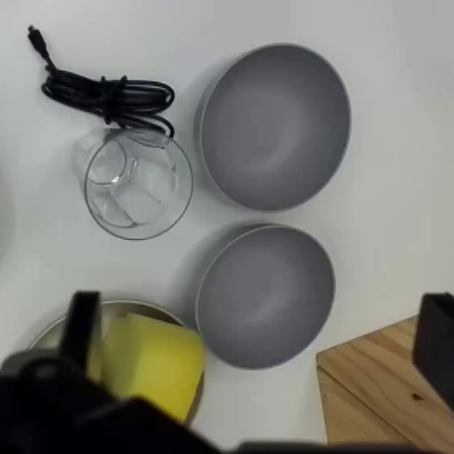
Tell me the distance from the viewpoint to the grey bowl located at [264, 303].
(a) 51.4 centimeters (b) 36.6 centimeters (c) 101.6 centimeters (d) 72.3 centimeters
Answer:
d
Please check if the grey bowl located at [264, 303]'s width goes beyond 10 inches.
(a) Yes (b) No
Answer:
b
